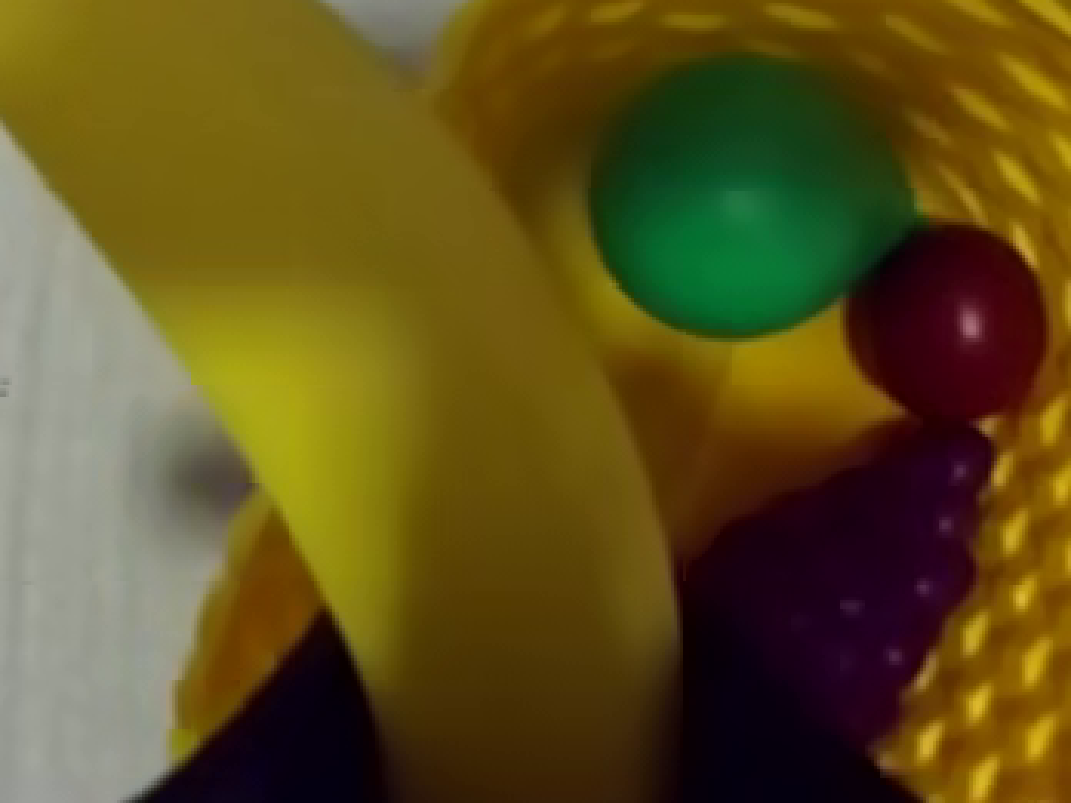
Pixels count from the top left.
Question: To pick up the green pear, how wide is it across (centimetres)? Reply in plain English.
Answer: Around 6.6 cm, I'd say.

Question: Estimate how far the green pear at (746,195) lies from the small red fruit at (949,318) in the physical scene. Give it in centimetres. Reply in plain English.
Answer: That's roughly 5.9 cm.

